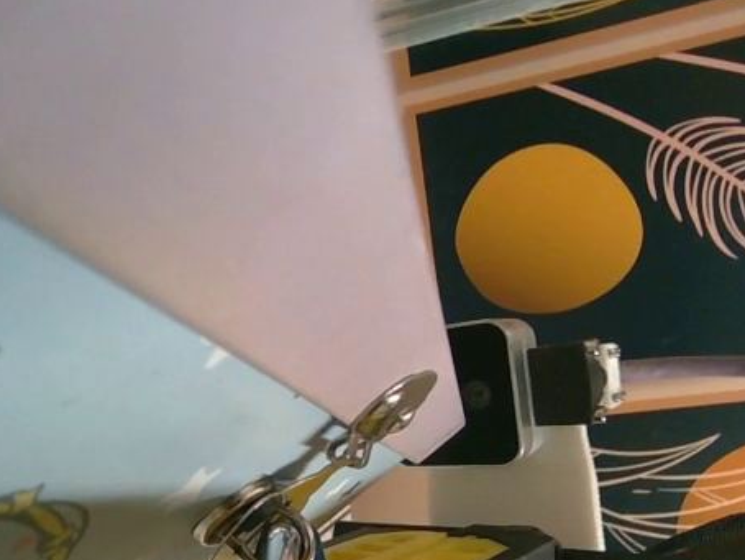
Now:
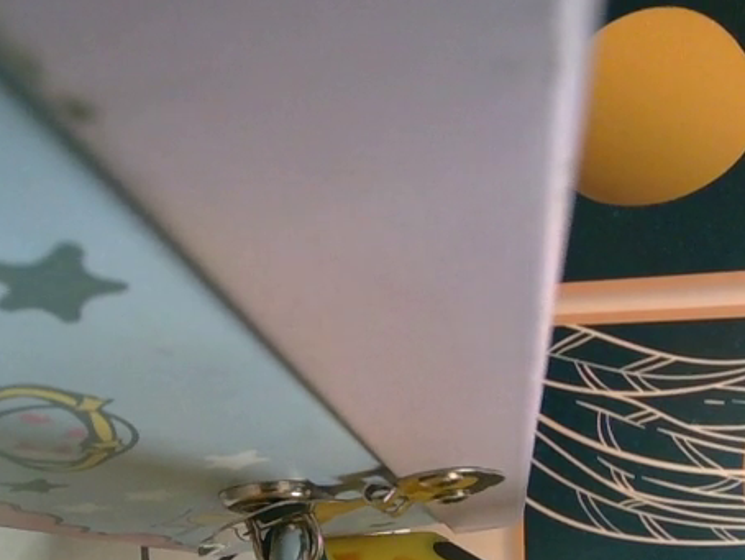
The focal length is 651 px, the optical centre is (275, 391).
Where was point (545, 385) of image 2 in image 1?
hidden
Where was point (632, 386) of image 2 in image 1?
hidden
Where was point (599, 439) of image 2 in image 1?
hidden
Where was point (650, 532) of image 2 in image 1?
out of view
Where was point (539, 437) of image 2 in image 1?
hidden
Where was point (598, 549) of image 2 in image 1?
out of view
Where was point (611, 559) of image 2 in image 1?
out of view
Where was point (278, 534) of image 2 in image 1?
on the gripper
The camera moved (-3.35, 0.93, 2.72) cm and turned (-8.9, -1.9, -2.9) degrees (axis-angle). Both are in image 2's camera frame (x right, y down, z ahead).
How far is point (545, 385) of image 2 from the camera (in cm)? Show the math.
Match in image 1: hidden, so can't triangulate
Depth ≈ 65.3 cm
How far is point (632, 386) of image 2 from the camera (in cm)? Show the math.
Match in image 1: hidden, so can't triangulate
Depth ≈ 62.6 cm
